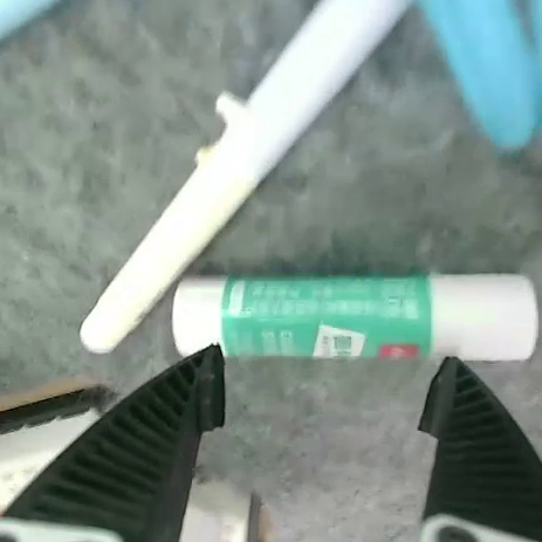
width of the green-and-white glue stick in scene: 2.2 centimeters
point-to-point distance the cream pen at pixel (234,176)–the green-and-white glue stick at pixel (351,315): 4.7 centimeters
